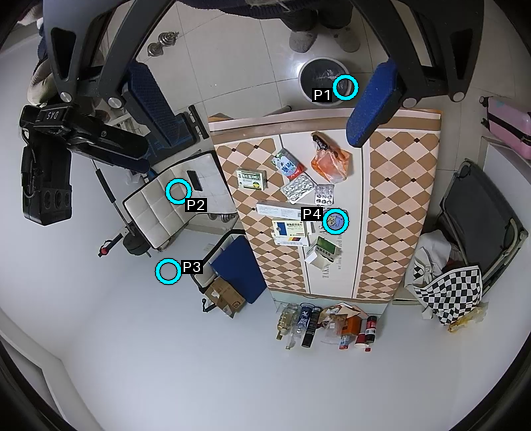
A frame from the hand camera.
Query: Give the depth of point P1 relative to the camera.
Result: About 30.4 in.
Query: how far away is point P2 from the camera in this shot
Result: Maybe 46.3 in.
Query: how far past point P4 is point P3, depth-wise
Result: The gap is 41.2 in.
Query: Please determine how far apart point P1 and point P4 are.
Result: About 25.7 in apart.
